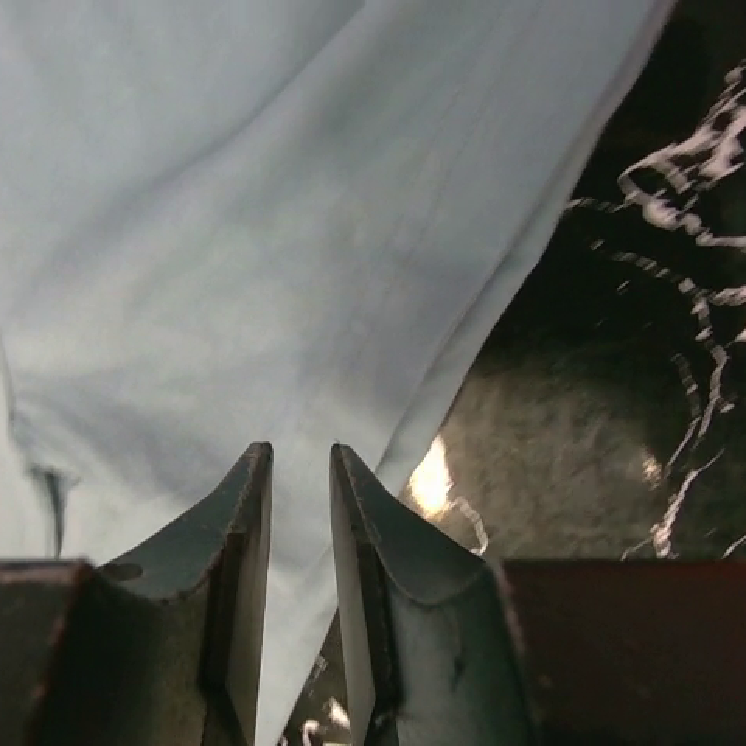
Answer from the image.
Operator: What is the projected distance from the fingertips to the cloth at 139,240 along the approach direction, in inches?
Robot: 2.9 inches
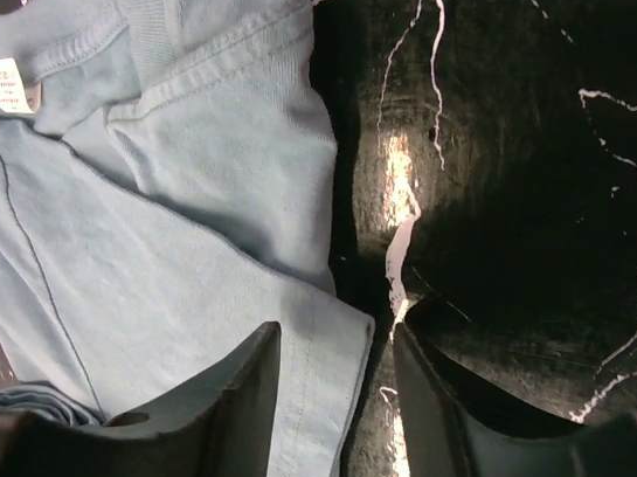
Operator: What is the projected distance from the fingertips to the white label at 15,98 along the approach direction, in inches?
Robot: 3.6 inches
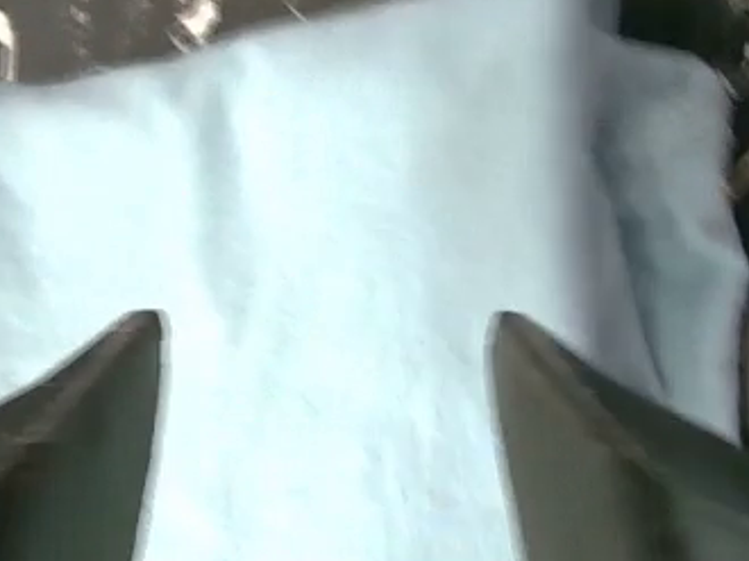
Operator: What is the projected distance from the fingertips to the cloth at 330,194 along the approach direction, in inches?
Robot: 2.7 inches
